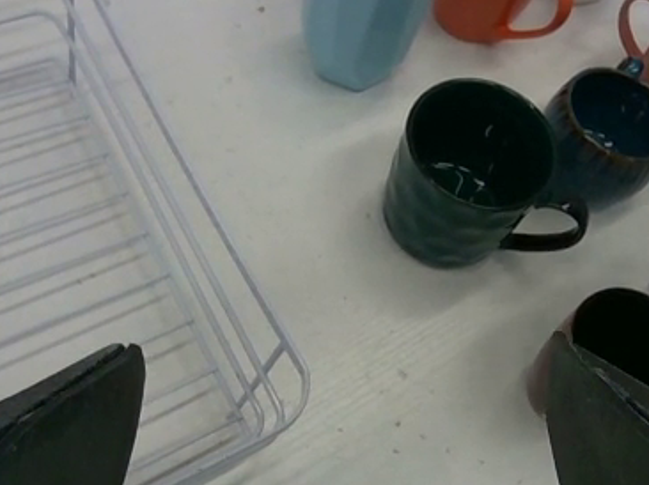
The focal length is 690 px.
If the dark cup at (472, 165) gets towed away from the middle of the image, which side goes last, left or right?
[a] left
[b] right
[a]
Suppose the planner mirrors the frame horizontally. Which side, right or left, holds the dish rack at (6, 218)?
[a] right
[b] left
[a]
